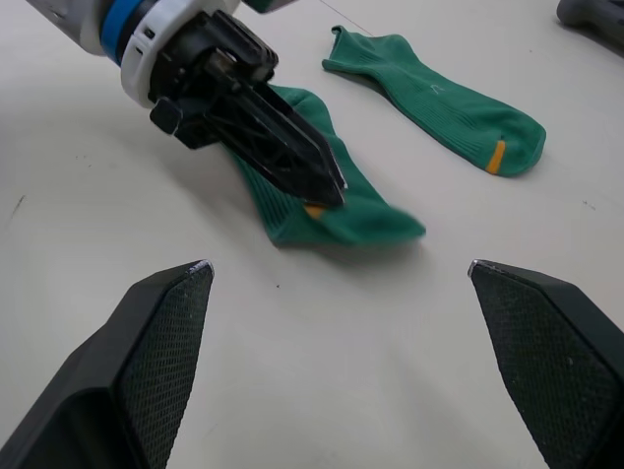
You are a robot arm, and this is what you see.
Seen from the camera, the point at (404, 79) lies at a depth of 349 millimetres.
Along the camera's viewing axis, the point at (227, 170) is 256 millimetres out.
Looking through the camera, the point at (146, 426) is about 64 millimetres away.
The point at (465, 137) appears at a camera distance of 314 millimetres.
